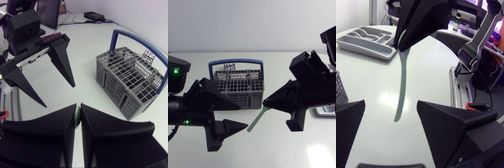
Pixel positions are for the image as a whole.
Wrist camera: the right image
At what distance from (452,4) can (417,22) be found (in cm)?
6.2

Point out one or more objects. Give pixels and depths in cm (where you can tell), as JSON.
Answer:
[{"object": "utensil", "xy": [402, 80]}, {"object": "grey drawer tray", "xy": [364, 39], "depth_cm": 47.0}]

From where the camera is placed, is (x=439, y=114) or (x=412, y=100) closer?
(x=439, y=114)

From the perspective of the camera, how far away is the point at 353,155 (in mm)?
180

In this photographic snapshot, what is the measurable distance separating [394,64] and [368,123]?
28.3 cm

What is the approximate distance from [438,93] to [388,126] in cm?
21.7

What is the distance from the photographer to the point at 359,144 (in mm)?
207

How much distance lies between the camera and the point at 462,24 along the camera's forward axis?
1.810 m

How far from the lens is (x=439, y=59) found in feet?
1.901

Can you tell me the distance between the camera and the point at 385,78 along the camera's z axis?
387 mm

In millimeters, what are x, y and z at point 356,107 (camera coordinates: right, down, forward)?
(-50, 20, 73)

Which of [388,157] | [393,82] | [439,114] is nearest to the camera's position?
[439,114]

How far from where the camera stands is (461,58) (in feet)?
1.289

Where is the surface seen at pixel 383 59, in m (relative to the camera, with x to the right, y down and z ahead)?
(-0.163, -0.113, 0.453)

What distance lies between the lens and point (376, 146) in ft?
0.720

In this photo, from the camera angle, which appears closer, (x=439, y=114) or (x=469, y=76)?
(x=439, y=114)

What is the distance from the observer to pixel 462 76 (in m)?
0.393

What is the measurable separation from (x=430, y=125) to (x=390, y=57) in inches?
16.19
